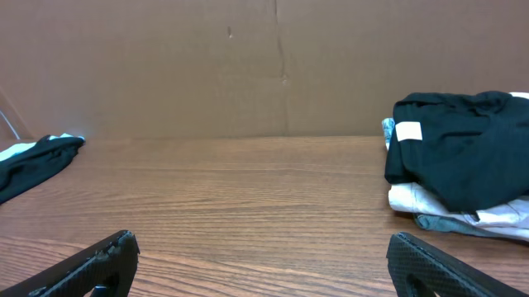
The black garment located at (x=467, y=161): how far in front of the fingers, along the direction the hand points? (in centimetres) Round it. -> 18
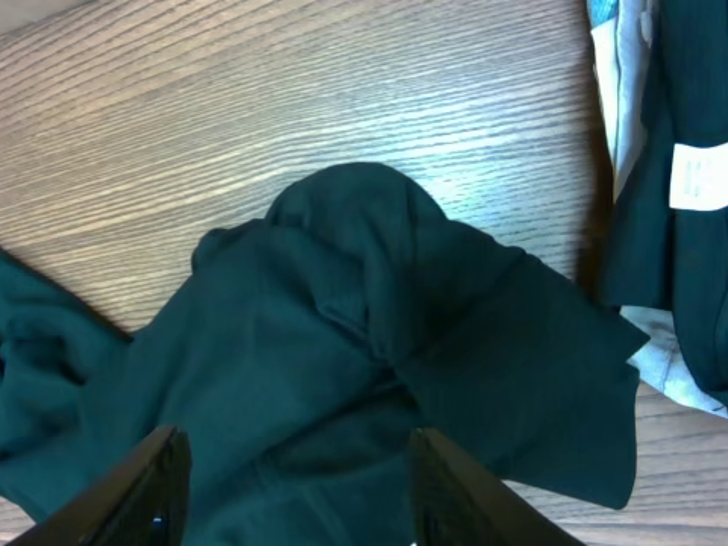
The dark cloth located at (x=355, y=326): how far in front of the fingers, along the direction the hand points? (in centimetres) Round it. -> 16
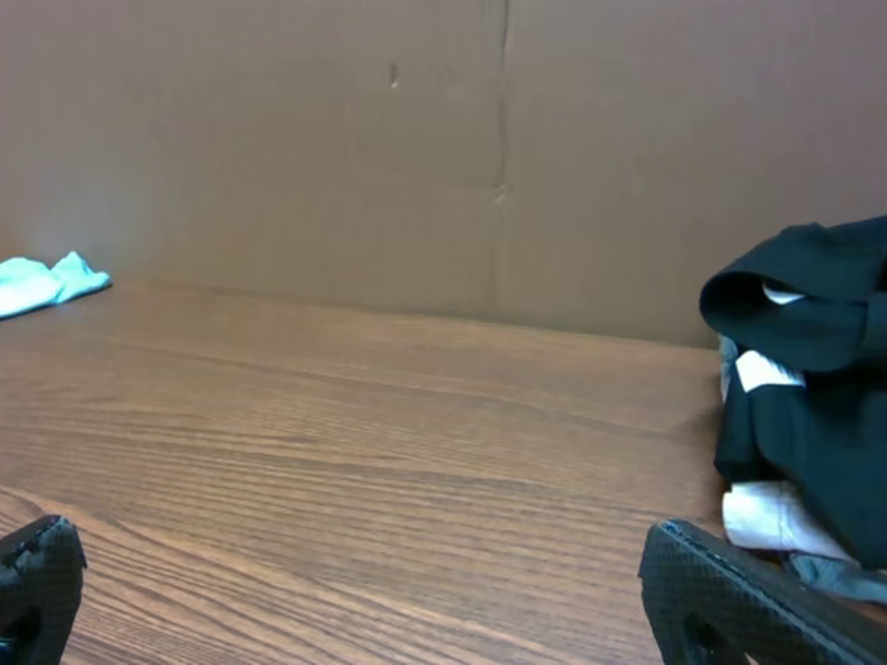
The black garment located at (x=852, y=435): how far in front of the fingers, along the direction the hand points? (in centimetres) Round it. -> 18
